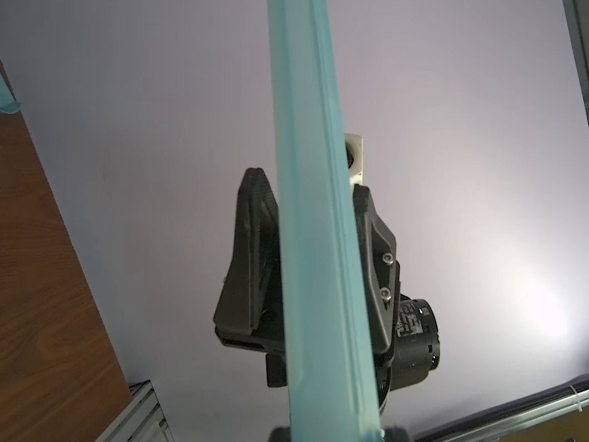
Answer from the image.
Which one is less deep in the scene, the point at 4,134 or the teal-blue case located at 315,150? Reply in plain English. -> The closer one is the teal-blue case located at 315,150.
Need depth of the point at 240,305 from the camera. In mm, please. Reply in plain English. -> Estimated at 187 millimetres.
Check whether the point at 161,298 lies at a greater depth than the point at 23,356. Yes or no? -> yes
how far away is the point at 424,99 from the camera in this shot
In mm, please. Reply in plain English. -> I'd estimate 635 millimetres.
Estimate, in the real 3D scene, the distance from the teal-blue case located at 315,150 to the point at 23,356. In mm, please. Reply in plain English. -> It comes to 568 millimetres.
